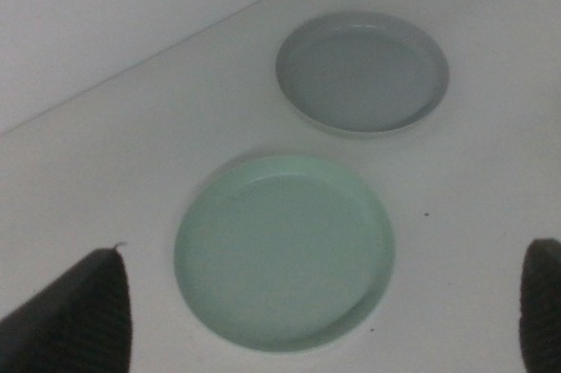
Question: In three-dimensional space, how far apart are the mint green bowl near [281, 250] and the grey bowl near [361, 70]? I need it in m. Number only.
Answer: 0.249

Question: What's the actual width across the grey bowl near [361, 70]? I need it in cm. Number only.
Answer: 19.0

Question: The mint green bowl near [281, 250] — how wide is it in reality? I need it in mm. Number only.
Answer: 190

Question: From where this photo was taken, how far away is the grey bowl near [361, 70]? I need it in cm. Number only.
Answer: 72.8

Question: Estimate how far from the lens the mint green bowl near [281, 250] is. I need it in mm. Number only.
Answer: 571

